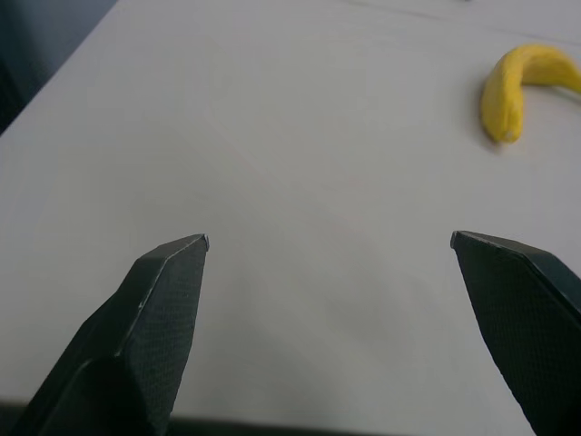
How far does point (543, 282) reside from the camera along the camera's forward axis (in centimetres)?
6.6

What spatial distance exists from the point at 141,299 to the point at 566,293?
7.5 centimetres

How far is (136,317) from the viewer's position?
60mm

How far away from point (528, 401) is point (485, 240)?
0.035 meters

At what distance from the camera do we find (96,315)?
0.201 ft

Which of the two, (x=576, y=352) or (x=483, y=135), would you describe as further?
(x=483, y=135)

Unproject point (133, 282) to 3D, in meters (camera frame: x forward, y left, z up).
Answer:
(0.067, 0.029, -0.012)

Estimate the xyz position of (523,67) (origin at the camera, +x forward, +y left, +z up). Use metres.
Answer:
(0.270, -0.178, 0.116)

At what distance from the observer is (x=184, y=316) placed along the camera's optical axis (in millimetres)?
82

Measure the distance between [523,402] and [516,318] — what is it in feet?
0.054

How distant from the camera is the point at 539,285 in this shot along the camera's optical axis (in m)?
0.066

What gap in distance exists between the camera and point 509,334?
75 millimetres

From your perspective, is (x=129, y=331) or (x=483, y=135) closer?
(x=129, y=331)

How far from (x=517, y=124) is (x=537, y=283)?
0.211m

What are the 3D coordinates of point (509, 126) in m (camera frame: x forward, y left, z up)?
(0.236, -0.146, 0.062)

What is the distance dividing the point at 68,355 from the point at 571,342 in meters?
0.083

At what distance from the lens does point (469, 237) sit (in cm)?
9.3

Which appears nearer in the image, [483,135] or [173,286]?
[173,286]

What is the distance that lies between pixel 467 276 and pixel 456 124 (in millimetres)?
197

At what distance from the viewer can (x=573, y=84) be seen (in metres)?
0.290

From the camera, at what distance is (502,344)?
78 millimetres
